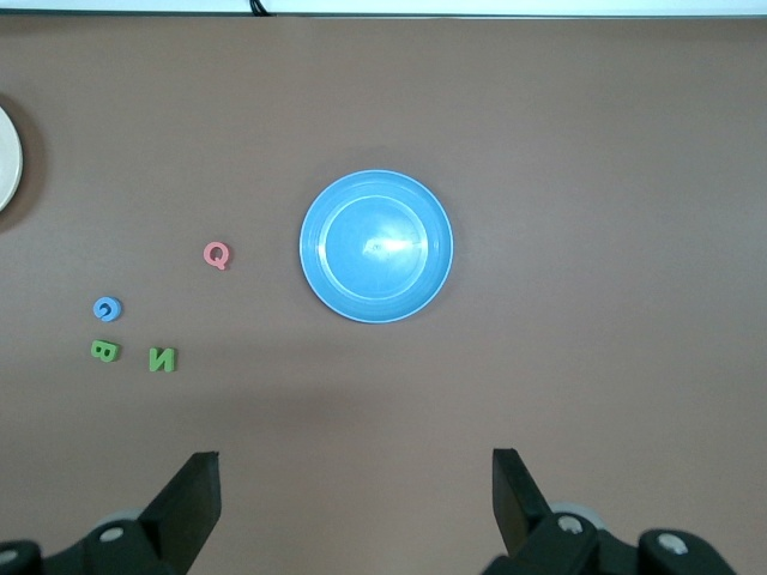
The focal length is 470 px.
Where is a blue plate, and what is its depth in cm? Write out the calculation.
Position in the image: (376, 234)
Edges: (300, 246), (452, 246)
Size in pixels = 452 - 300 = 152 px
Real size ≈ 19.7 cm
Depth = focal length * real size / size in pixels = 470 * 19.7 / 152 = 60.9 cm
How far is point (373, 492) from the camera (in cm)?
62.2
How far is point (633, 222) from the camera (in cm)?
62.9
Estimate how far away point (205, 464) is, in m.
0.14
